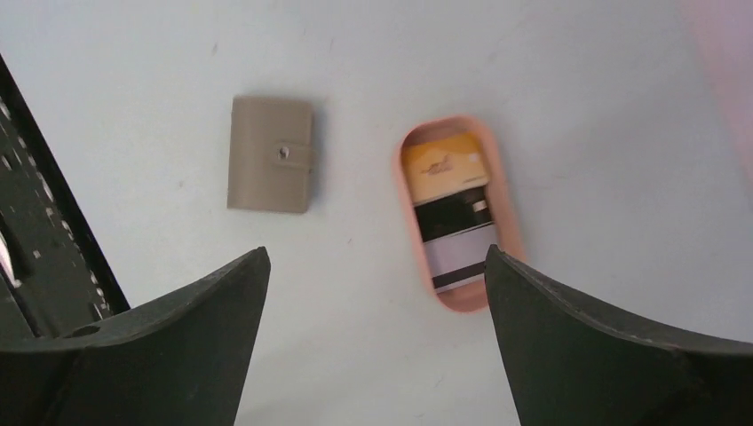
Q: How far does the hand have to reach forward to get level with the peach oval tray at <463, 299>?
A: 0.097 m.
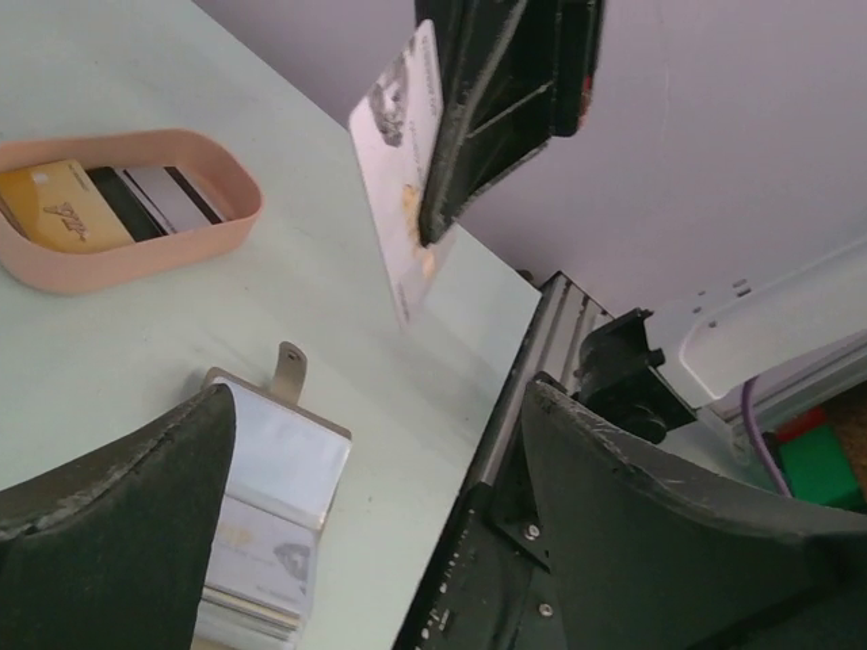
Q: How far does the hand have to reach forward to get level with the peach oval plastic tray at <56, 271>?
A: 0.160 m.
